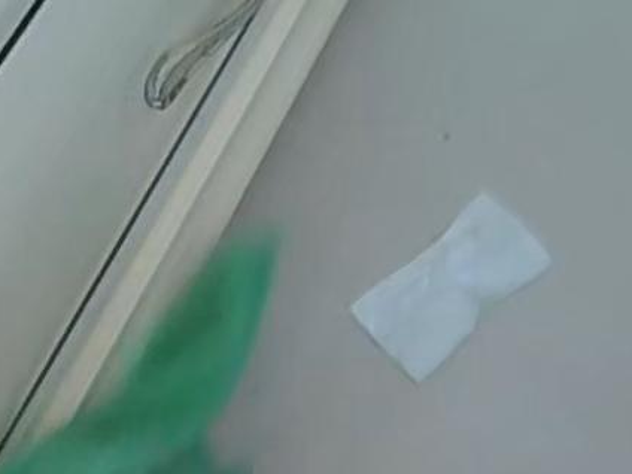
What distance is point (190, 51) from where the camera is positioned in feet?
1.208

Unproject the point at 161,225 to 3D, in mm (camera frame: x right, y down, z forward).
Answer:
(-81, -6, 458)

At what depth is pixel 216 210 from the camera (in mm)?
491

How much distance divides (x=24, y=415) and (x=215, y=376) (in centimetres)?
9.2

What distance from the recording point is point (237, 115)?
48.8cm

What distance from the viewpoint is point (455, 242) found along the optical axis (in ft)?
1.854

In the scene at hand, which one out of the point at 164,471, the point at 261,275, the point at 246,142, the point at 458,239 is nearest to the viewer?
the point at 164,471

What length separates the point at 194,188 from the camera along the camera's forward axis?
18.55 inches

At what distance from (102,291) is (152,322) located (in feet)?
0.125

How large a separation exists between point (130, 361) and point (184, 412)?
4.6cm

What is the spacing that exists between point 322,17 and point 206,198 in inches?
5.48

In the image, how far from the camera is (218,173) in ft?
1.598

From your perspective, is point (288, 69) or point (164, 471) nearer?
point (164, 471)

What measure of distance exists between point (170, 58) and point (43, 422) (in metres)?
0.189

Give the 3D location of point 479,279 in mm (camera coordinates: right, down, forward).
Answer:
(104, 27, 555)

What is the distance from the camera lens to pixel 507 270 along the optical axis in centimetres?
55.8

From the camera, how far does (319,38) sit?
1.756 feet

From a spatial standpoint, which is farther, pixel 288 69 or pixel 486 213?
pixel 486 213

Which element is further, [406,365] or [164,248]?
[406,365]

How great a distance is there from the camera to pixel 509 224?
0.567 meters

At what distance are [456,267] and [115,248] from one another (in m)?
0.228

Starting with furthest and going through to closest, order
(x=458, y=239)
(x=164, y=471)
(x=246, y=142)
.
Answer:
1. (x=458, y=239)
2. (x=246, y=142)
3. (x=164, y=471)

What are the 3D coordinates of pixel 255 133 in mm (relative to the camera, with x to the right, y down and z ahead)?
(-35, -60, 506)
